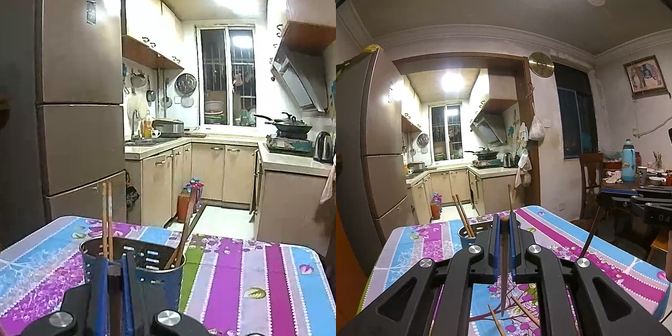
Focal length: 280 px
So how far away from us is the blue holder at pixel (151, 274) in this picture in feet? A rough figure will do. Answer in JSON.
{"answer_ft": 1}
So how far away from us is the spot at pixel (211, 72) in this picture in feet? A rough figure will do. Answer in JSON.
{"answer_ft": 12}
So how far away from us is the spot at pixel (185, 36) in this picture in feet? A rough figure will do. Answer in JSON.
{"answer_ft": 11}
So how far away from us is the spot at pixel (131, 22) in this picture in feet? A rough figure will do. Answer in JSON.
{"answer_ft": 6}
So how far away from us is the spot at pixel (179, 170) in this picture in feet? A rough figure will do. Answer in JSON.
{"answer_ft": 9}
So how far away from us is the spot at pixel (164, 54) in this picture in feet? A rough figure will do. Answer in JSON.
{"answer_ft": 9}
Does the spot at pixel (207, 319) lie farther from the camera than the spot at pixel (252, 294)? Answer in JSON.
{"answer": false}
